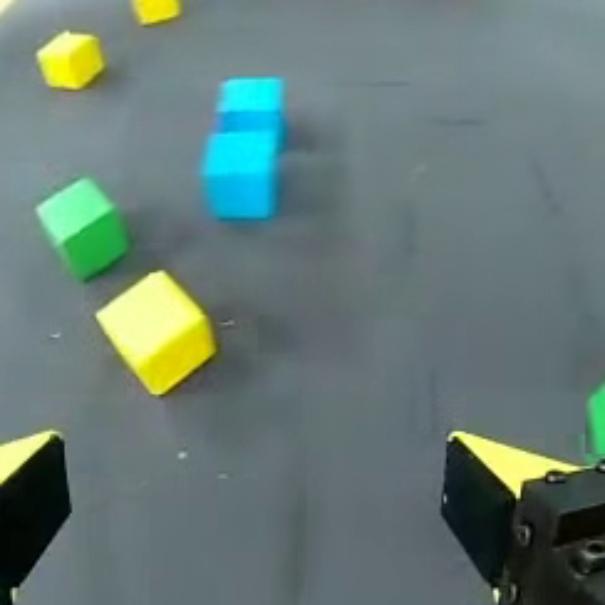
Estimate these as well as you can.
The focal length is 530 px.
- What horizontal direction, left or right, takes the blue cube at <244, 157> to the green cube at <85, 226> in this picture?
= left
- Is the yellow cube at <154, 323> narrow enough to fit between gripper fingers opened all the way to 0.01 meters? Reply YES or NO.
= NO.
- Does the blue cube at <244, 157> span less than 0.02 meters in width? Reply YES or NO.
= NO.
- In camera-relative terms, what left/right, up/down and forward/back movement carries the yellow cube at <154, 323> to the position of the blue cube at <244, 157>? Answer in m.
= 0.030 right, 0.070 up, 0.052 forward
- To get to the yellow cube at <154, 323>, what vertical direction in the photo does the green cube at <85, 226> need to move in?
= down
